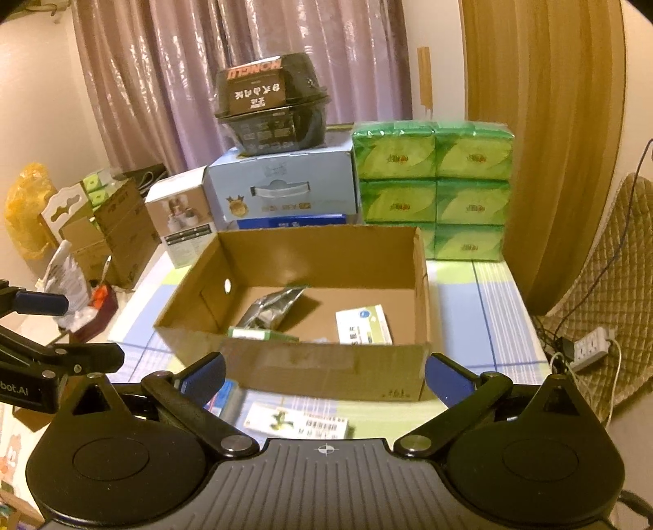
How much depth separates the point at (487,185) from the point at (457,67) in cm? Roughly is fine. Just the number. Answer: 9
Tell me the distance from the camera to the point at (216,30). [cm] Roughly is fine. Just the number. Answer: 101
If I'm looking through this camera, how far away is the point at (383,237) in cm? Roughly is fine. Just the number. Answer: 45
What distance separates the point at (168,144) from the camera in cm? Roughly is fine. Just the number. Answer: 140
Tell me which of the point at (416,144) and the point at (364,204) is more distant from the lens. Answer: point at (364,204)
